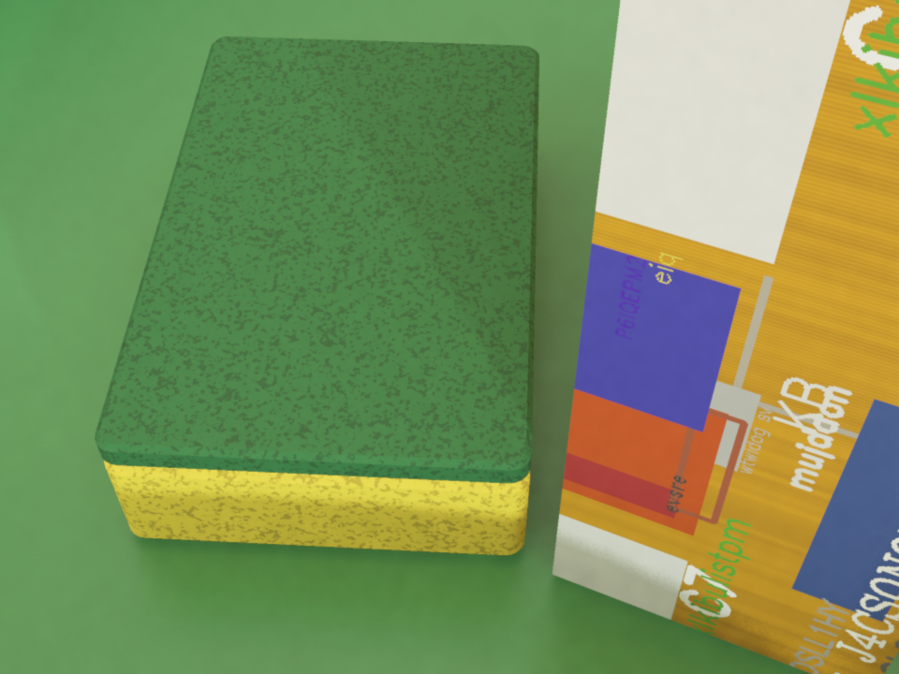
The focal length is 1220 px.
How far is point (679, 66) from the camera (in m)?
0.13
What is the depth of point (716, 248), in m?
0.15
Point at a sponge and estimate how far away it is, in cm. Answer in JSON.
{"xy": [338, 304], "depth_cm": 22.2}
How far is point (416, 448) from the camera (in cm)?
20.1
